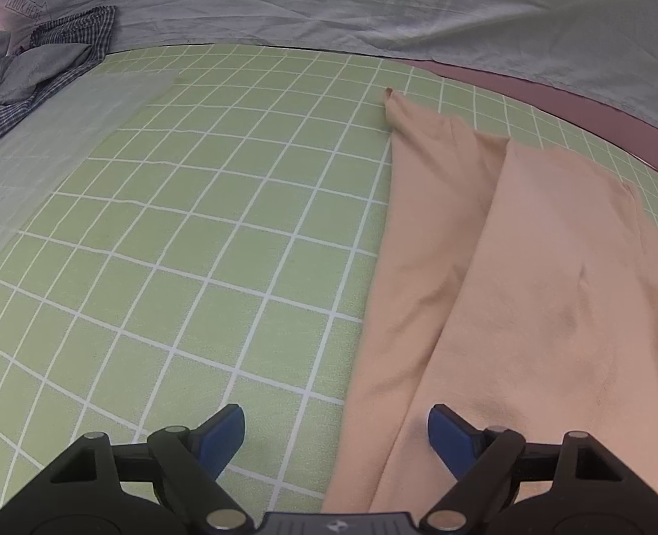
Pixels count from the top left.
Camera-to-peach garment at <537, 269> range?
About 0.186m.
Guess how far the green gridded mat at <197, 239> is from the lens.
About 0.229m.
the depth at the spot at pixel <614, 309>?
About 0.212m.
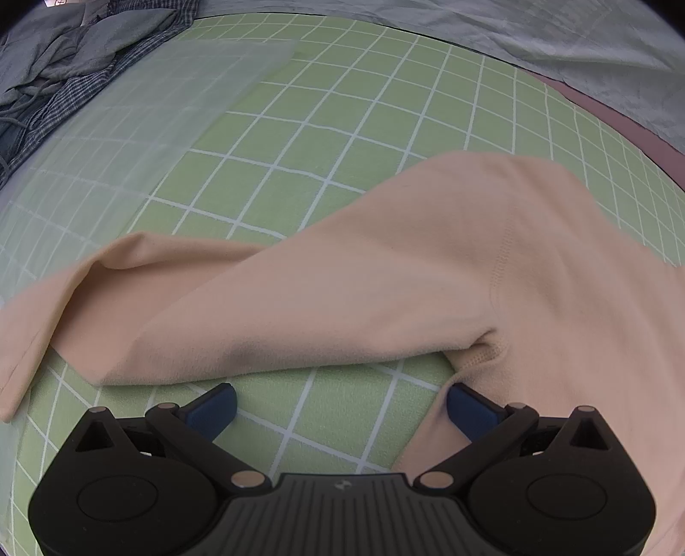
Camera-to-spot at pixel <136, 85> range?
About 0.233m.
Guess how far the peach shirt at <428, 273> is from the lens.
About 0.158m.
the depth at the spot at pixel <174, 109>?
About 0.212m.
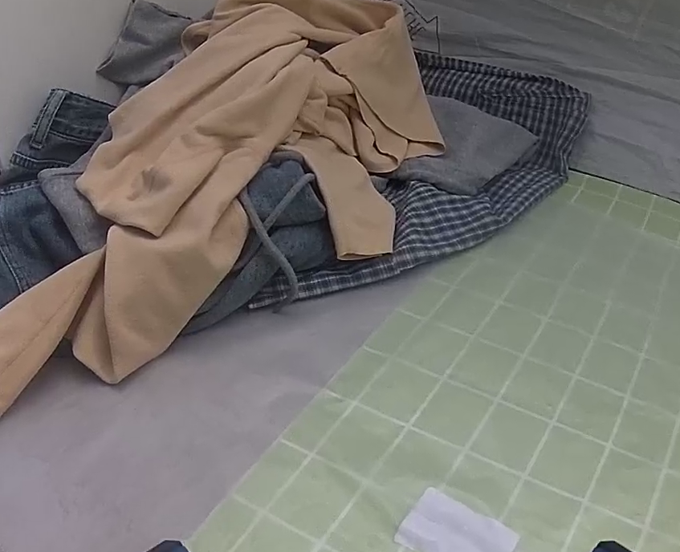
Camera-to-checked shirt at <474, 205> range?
About 0.520m.
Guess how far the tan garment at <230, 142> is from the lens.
About 0.444m.
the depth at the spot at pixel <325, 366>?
About 0.396m.
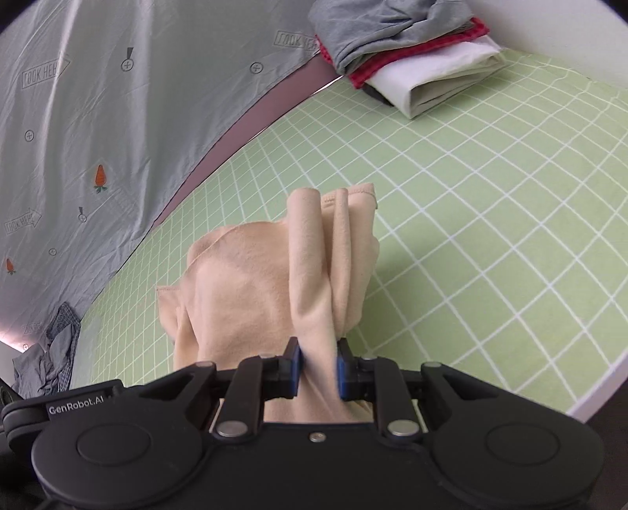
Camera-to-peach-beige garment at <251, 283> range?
About 0.153m.
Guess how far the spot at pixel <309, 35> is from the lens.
About 0.485m.
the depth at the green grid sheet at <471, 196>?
About 0.245m.
